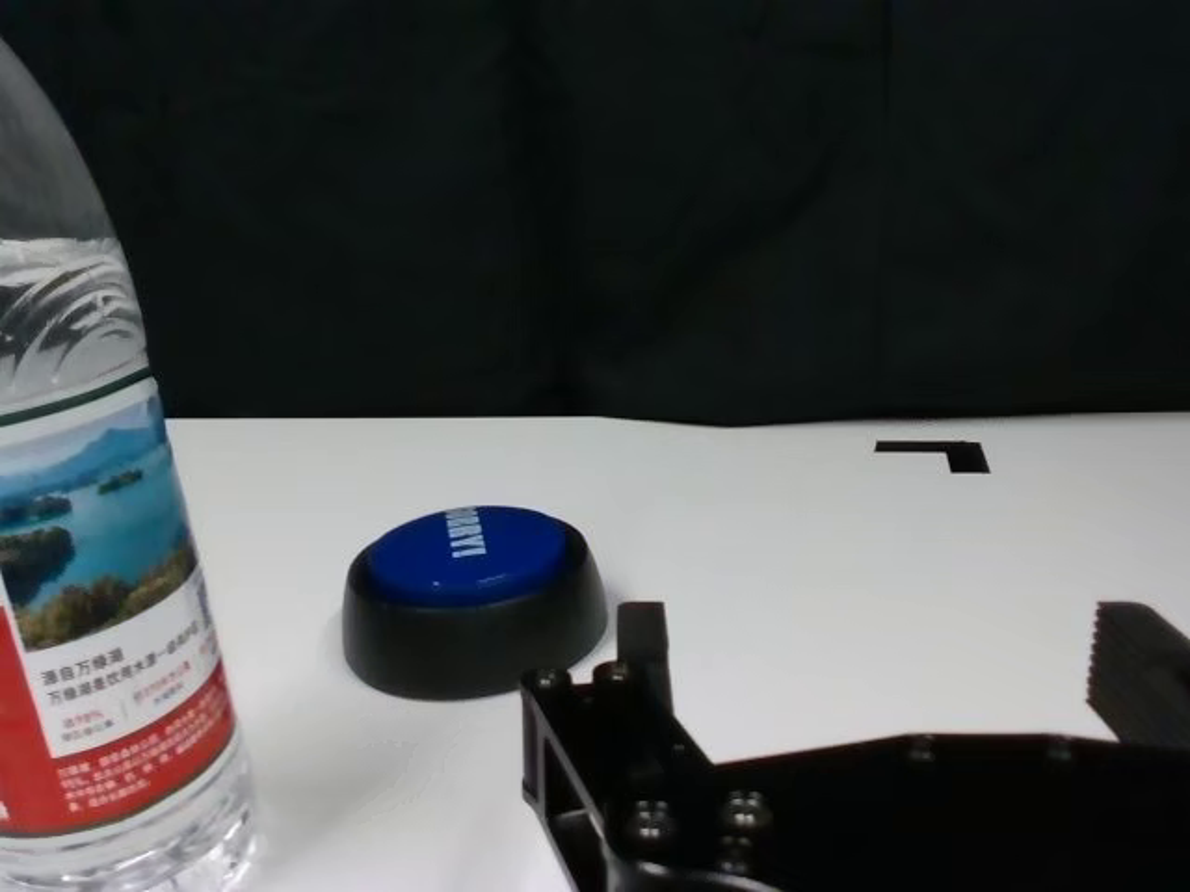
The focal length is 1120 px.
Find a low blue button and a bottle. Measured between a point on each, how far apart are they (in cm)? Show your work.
Low blue button: pixel (465, 556), depth ≈ 35.1 cm
Bottle: pixel (125, 788), depth ≈ 24.1 cm
Difference in the image plane ≈ 7.0 cm
Depth difference = 35.1 − 24.1 = 11.0 cm
Straight-line distance = √(difference in the image plane² + depth difference²) = √(7.0² + 11.0²) = 13.0 cm
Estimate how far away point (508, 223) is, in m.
0.58
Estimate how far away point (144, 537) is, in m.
0.23
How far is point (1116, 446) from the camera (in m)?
0.51
